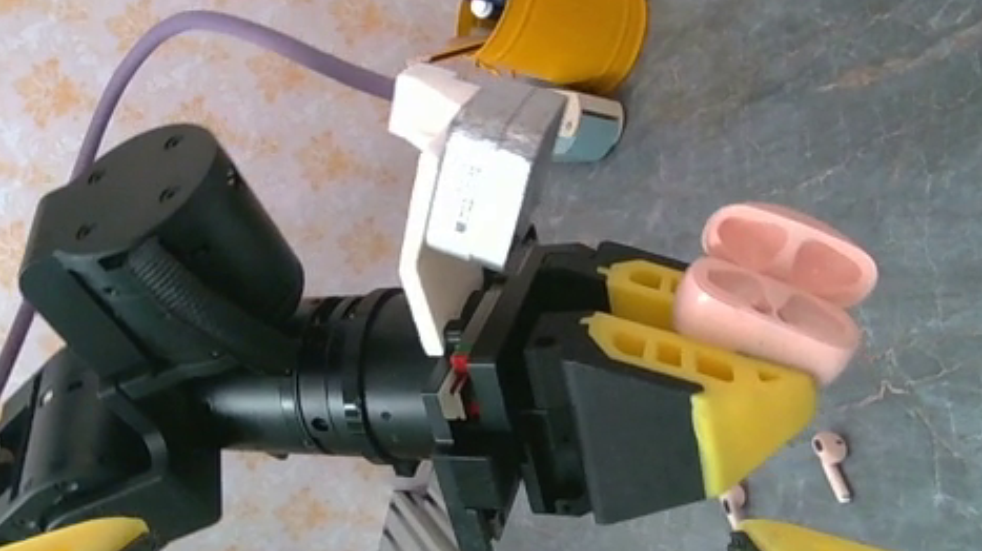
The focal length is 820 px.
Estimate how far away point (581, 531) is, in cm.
57.2
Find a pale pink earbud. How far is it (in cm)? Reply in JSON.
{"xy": [829, 444], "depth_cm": 39.4}
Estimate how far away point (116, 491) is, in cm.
27.8
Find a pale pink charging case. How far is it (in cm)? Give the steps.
Pixel: (776, 242)
Opposite edges: (711, 217), (875, 281)
Size in pixels = √((875 − 711)² + (281 − 217)²) = 176 px
True size ≈ 4.7 cm
Distance from the camera = focal length × true size ÷ size in pixels = 820 × 4.7 ÷ 176 = 21.9 cm
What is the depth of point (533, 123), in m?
0.209
